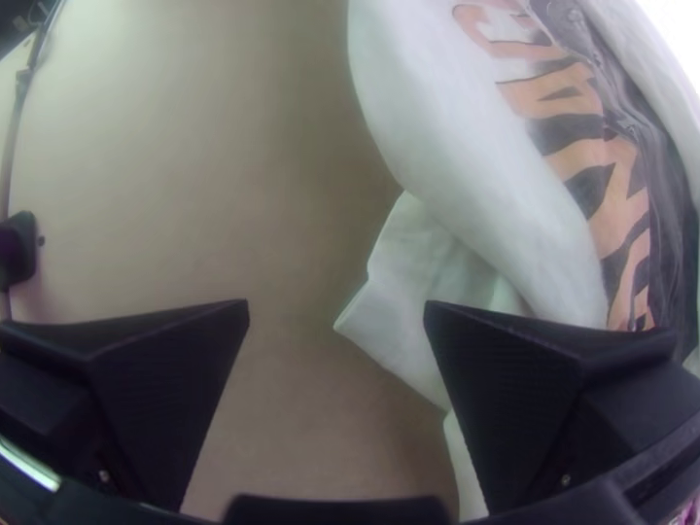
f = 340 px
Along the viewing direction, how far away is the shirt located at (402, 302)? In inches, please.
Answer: Looks like 5.3 in.
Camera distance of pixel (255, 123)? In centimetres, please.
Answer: Looks like 16.0 cm.
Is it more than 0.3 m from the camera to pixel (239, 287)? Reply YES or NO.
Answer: NO.
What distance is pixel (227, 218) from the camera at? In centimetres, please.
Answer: That's 15.3 cm.
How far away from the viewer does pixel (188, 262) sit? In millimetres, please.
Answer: The camera is 149 mm from pixel (188, 262).
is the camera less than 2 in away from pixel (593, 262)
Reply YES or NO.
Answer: NO.
